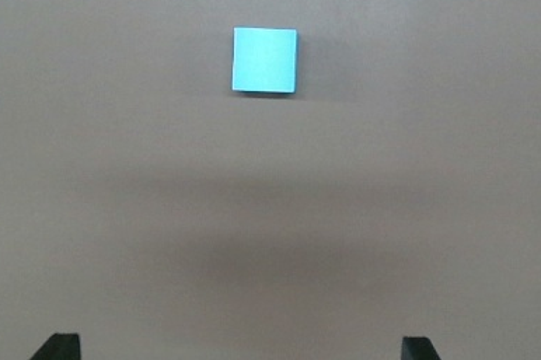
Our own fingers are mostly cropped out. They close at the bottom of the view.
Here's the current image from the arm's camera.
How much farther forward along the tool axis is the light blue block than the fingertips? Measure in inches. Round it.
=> It's 15 in.
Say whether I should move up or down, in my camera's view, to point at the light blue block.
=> Camera frame says up.
